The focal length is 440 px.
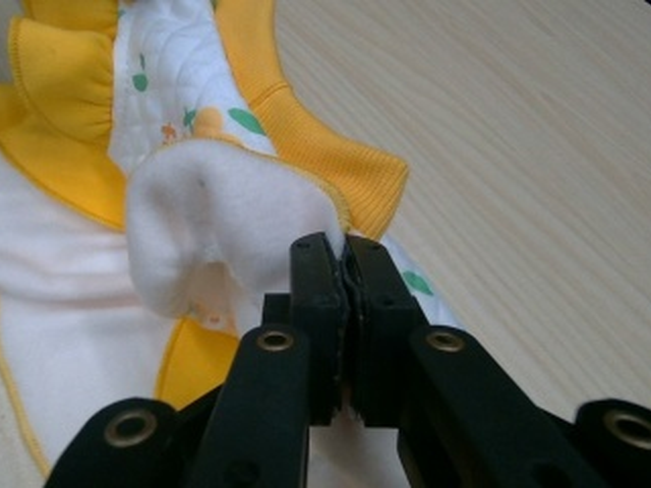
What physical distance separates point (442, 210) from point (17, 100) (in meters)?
0.221

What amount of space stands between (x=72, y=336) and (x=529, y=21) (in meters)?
0.353

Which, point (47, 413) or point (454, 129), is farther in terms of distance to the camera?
point (454, 129)

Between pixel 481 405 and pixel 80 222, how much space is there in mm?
189

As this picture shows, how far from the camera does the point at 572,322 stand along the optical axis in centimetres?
21.3

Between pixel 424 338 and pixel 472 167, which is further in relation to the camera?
pixel 472 167

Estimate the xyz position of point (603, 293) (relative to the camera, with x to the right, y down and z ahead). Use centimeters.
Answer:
(13.5, 2.4, 22.4)

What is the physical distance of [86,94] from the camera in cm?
18.6

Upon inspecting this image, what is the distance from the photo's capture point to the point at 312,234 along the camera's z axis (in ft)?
0.308

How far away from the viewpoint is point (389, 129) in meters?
0.251

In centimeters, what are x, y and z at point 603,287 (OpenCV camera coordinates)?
(13.6, 2.2, 22.6)

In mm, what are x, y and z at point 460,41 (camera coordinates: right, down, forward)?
(90, -135, 301)

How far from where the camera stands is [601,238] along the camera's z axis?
24.1cm

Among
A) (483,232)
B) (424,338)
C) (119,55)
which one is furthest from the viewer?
(483,232)

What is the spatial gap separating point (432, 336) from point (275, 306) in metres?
0.029

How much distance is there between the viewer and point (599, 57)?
0.319 m

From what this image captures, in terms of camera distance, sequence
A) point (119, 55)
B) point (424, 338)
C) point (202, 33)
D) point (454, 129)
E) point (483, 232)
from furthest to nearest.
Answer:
point (454, 129) > point (483, 232) > point (119, 55) > point (202, 33) > point (424, 338)

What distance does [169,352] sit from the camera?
0.172 m

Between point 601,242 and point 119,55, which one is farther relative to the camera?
point 601,242

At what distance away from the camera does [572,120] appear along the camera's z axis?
0.282m

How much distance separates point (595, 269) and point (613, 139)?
100 millimetres

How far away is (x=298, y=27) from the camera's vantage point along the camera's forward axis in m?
0.278

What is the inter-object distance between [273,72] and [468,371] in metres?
0.109
